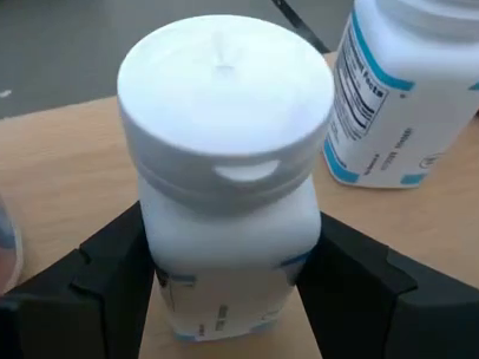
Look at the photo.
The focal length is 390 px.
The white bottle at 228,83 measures 37 millimeters across.
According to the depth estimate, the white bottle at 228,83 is 71 millimeters from the camera.
